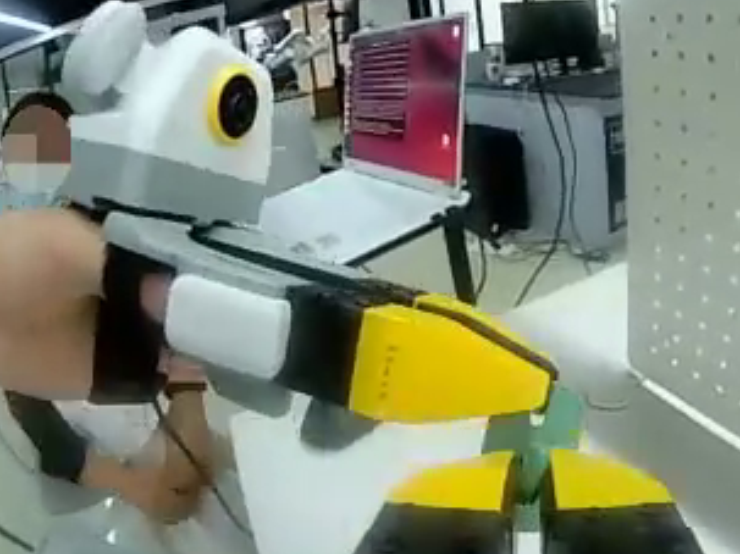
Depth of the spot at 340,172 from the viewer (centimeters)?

94.5 cm

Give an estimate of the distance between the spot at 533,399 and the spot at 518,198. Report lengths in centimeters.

272.8 cm

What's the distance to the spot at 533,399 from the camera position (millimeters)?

126 mm

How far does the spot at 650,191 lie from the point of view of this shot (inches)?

13.8 in

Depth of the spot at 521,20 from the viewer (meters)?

2.592 m

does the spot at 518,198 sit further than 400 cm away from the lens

No

